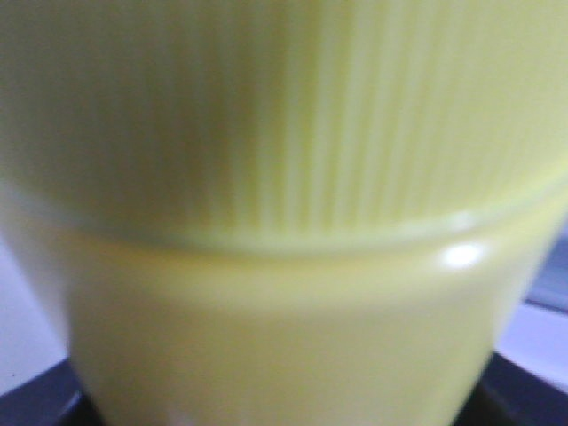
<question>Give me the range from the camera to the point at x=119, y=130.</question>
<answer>Roughly 7.6 centimeters</answer>
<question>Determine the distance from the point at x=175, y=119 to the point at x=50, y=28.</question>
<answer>Roughly 2.3 centimeters</answer>
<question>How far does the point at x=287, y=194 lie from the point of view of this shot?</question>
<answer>Roughly 8.1 centimeters</answer>
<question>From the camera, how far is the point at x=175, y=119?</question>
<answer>Roughly 7.3 centimeters</answer>
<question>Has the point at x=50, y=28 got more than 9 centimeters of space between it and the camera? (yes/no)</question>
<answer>No</answer>
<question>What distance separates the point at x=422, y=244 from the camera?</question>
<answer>Roughly 10.3 centimeters</answer>
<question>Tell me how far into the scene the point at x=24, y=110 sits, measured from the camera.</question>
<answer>Roughly 7.7 centimeters</answer>
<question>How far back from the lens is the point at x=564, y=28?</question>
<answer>Roughly 8.2 centimeters</answer>
